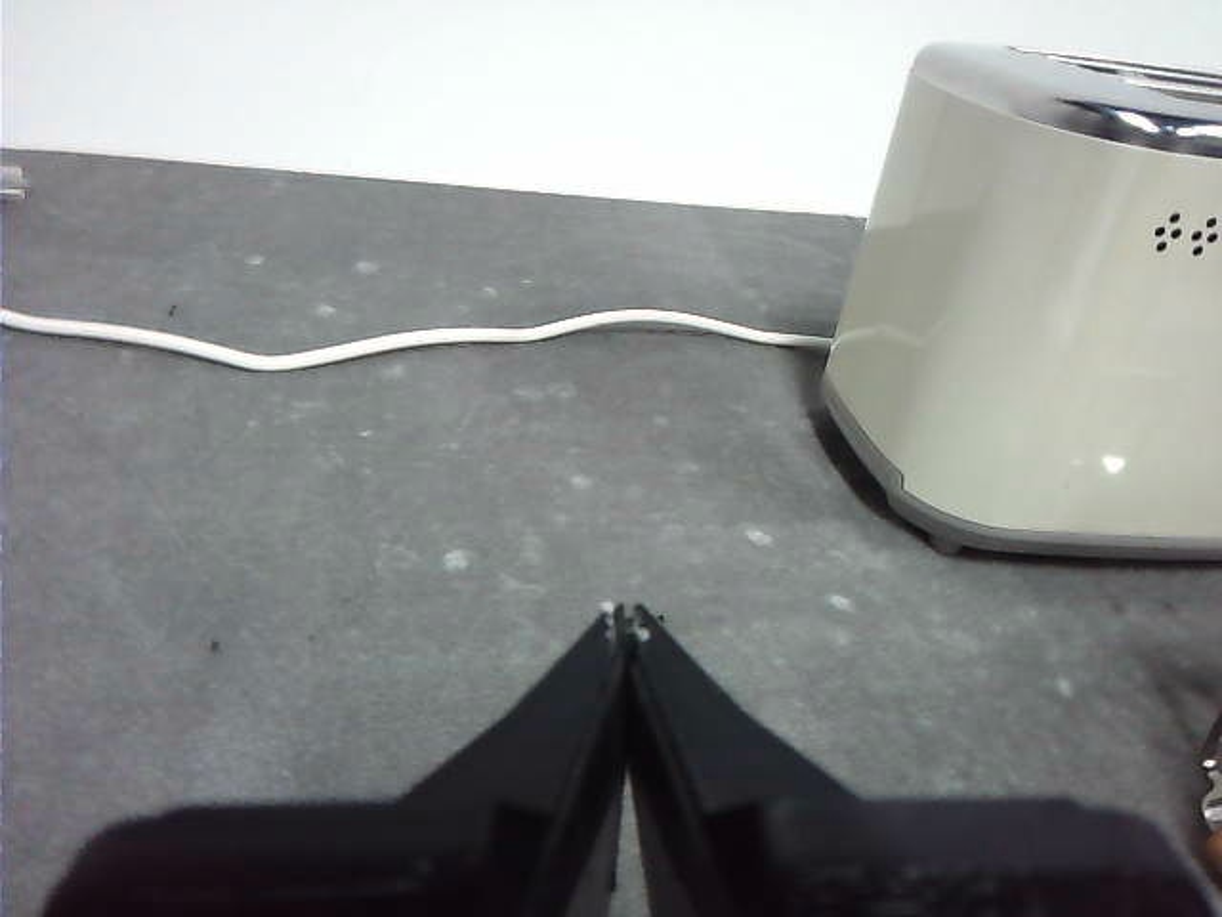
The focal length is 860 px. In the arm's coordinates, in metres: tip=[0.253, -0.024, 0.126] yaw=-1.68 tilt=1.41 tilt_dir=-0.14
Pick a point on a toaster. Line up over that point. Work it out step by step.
Toaster: pixel (1024, 371)
Spot straight below the gripper: below the picture
Gap right in the picture ≈ 0.150 m
Gap up in the picture ≈ 0.189 m
Picture right, in the arm's axes = (cos(yaw), sin(yaw)) = (cos(-1.68), sin(-1.68)) = (-0.109, -0.994)
Picture up, in the arm's axes = (-sin(yaw), cos(yaw)) = (0.994, -0.109)
Move = gap right · picture right + gap up · picture up = 0.150 · (-0.109, -0.994) + 0.189 · (0.994, -0.109) = (0.172, -0.170) m
Target = tip + move = (0.253, -0.024) + (0.172, -0.170) = (0.425, -0.194) m
Distance to move = √(0.172² + (-0.170)²) = 0.242 m
Already lined up (within 0.02 m)? 0.242 ≥ 0.02, so no
